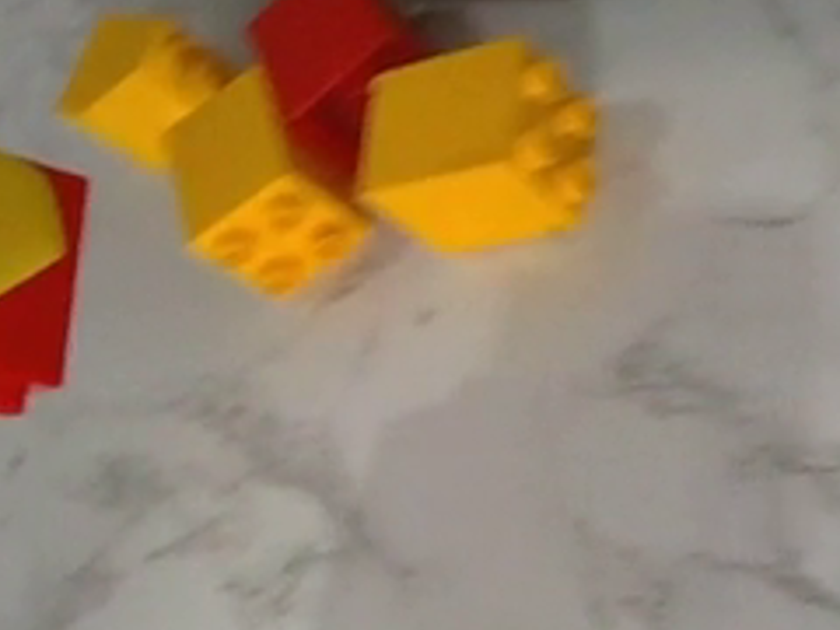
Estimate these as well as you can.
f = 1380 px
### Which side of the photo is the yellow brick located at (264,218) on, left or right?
Left

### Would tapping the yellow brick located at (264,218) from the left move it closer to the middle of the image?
Yes

